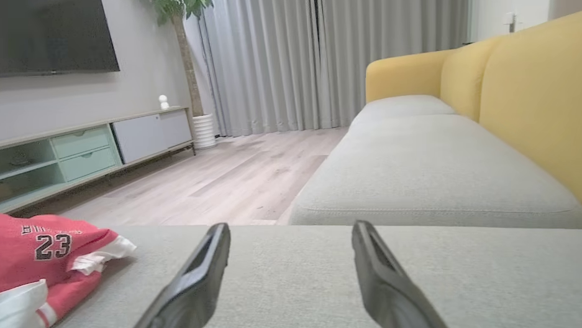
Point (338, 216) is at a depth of 0.6 m.
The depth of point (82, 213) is 1.8 m.
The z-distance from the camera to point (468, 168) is 0.7 m.
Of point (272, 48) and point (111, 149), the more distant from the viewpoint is point (272, 48).
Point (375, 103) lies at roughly 2.4 m from the camera.
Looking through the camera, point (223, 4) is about 3.8 m away.
